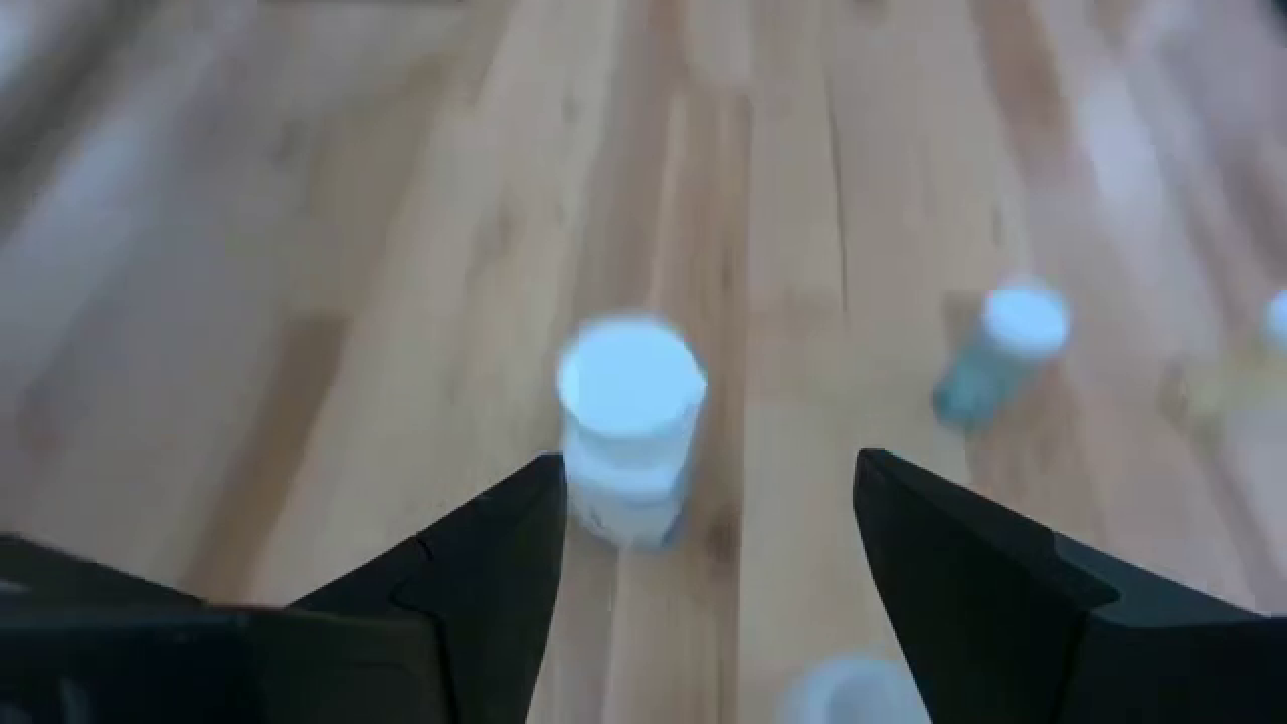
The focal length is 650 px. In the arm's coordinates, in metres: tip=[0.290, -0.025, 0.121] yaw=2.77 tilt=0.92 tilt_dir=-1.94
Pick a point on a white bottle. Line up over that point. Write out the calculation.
White bottle: at (628, 421)
Going straight down, the gripper lands at: (682, 640)
Offset right in the image ~ -0.016 m
Offset up in the image ~ 0.039 m
Image right, in the arm's axes = (cos(yaw), sin(yaw)) = (cos(2.77), sin(2.77)) = (-0.932, 0.363)
Image up, in the arm's axes = (-sin(yaw), cos(yaw)) = (-0.363, -0.932)
Move = offset right * image right + offset up * image up = -0.016 * (-0.932, 0.363) + 0.039 * (-0.363, -0.932) = (0.001, -0.042) m
Goal = tip + move = (0.290, -0.025) + (0.001, -0.042) = (0.291, -0.067) m
Distance to move = sqrt(0.001**2 + (-0.042)**2) = 0.042 m
Lined up already (within 0.02 m)? 0.042 >= 0.02, so no
